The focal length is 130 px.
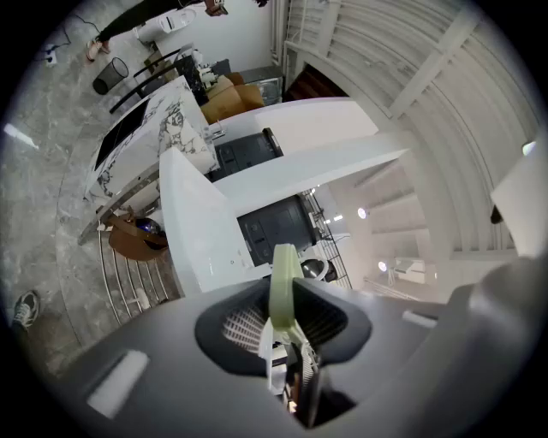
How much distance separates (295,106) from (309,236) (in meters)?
1.422

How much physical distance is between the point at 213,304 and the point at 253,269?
56.3 centimetres

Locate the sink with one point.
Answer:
[193,227]

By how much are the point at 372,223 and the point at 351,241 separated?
4.467 ft

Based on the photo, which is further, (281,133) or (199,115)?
(281,133)

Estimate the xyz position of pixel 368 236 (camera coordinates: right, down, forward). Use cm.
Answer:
(443.4, 89.8, 544.8)

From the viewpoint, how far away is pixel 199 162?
644mm

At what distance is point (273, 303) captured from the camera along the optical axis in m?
0.093

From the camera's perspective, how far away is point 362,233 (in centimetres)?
543.2

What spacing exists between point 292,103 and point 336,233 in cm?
551.9

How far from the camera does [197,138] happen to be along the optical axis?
1.628 feet

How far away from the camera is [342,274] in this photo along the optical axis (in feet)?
18.305

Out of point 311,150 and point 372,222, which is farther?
point 372,222

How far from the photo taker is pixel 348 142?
824 mm

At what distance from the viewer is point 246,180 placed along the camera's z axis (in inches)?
29.85

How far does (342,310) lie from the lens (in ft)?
0.184

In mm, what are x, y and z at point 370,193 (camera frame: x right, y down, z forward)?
(4379, -1138, 5231)

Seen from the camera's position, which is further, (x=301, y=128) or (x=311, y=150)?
(x=301, y=128)
